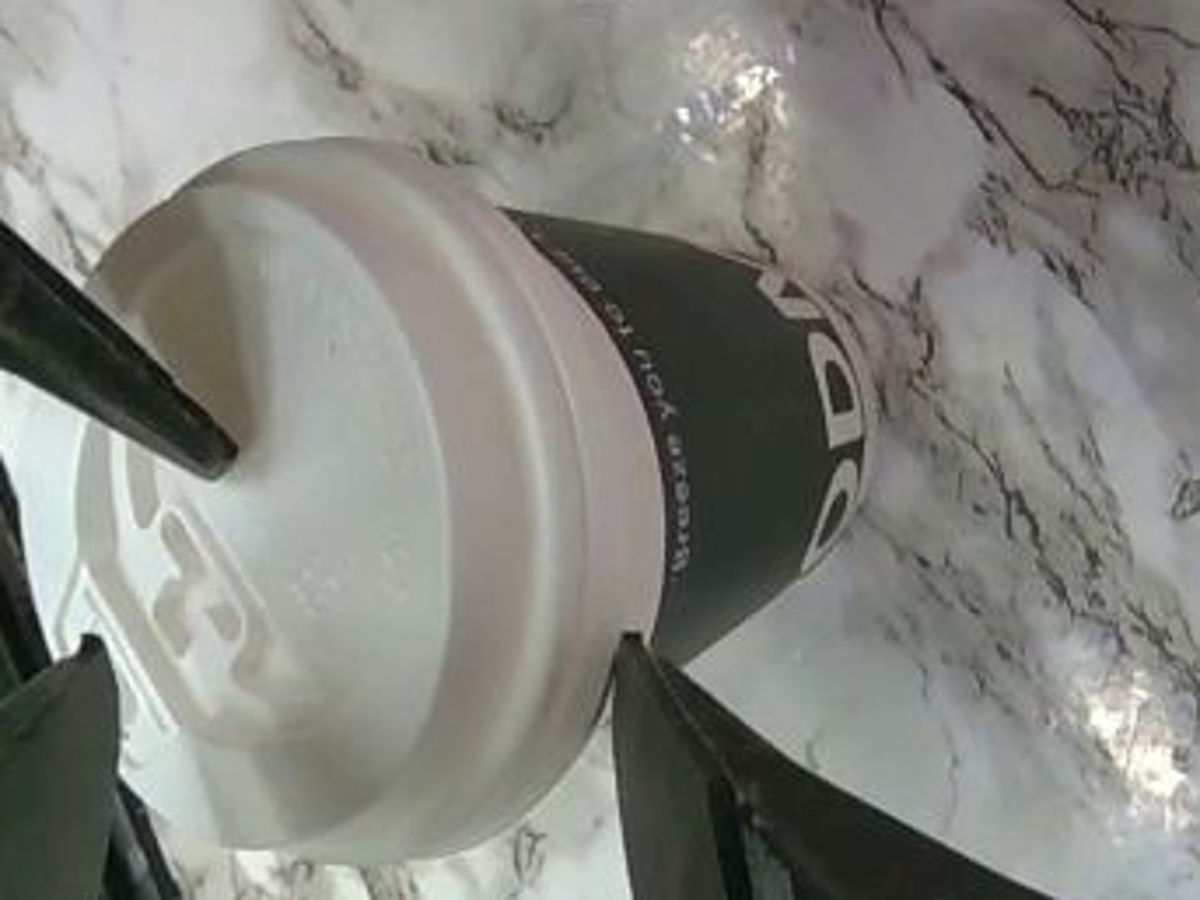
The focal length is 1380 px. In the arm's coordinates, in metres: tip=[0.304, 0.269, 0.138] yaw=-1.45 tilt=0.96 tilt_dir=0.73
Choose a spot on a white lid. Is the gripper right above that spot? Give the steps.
White lid: at (358, 632)
Going straight down, the gripper lands at: (366, 688)
Error right in the image ≈ -0.001 m
Error up in the image ≈ 0.006 m
Image right, in the arm's axes = (cos(yaw), sin(yaw)) = (cos(-1.45), sin(-1.45)) = (0.121, -0.993)
Image up, in the arm's axes = (-sin(yaw), cos(yaw)) = (0.993, 0.121)
Move = error right × image right + error up × image up = -0.001 × (0.121, -0.993) + 0.006 × (0.993, 0.121) = (0.006, 0.002) m
New position = tip + move = (0.304, 0.269) + (0.006, 0.002) = (0.310, 0.271) m
Distance to move = √(0.006² + 0.002²) = 0.006 m
Lined up (within 0.02 m)? 0.006 < 0.02, so yes
